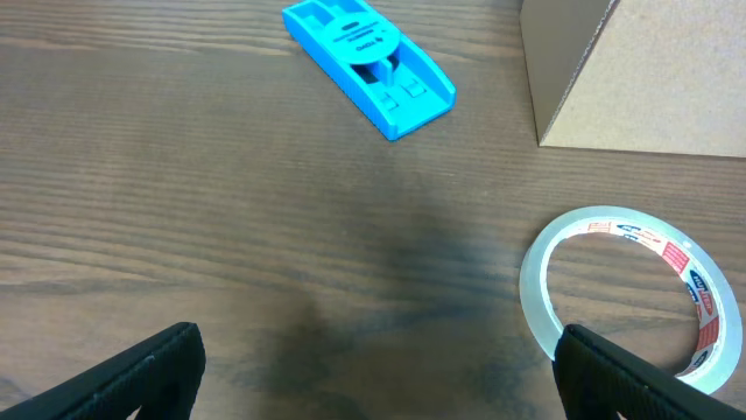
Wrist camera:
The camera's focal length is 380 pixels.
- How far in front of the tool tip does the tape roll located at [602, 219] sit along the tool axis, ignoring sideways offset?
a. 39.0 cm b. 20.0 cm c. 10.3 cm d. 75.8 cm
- c. 10.3 cm
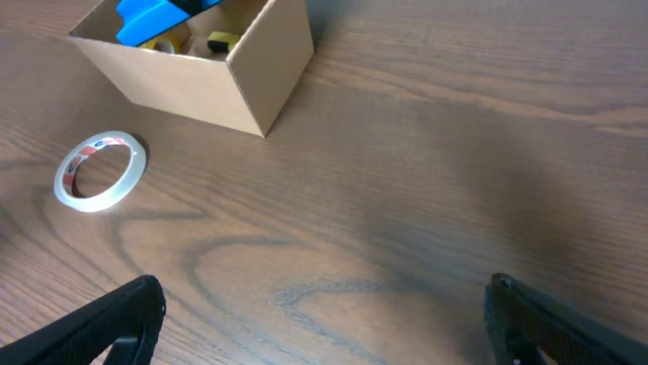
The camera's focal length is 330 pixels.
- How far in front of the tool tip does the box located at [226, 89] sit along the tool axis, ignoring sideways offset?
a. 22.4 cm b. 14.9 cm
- a. 22.4 cm
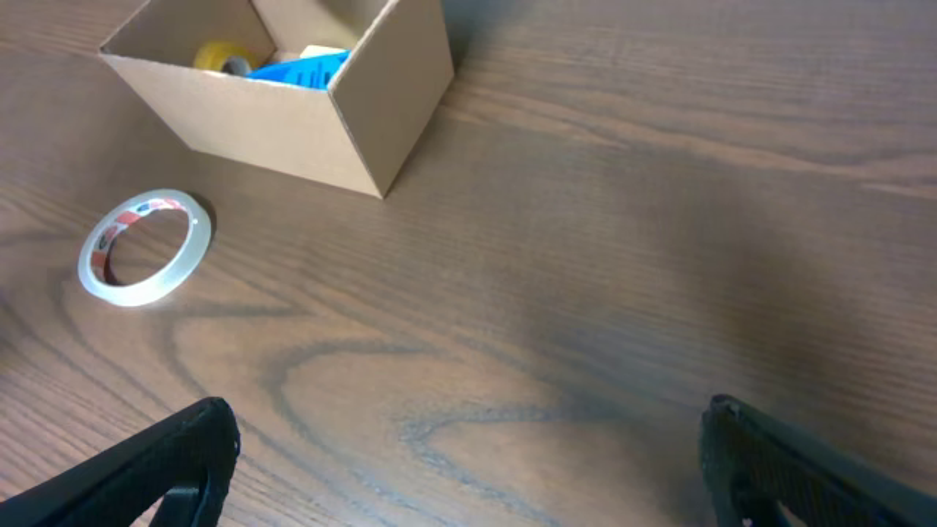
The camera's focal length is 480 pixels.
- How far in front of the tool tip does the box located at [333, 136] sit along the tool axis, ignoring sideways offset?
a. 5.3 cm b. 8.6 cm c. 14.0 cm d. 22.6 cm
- d. 22.6 cm
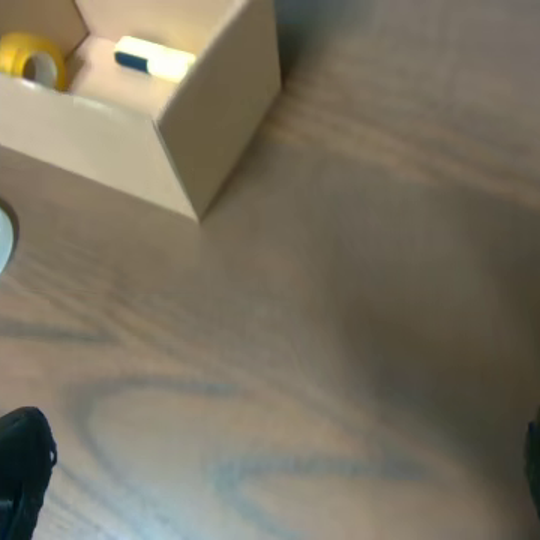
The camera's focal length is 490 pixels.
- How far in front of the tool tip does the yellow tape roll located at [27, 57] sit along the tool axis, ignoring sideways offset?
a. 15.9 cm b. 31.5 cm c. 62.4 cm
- b. 31.5 cm
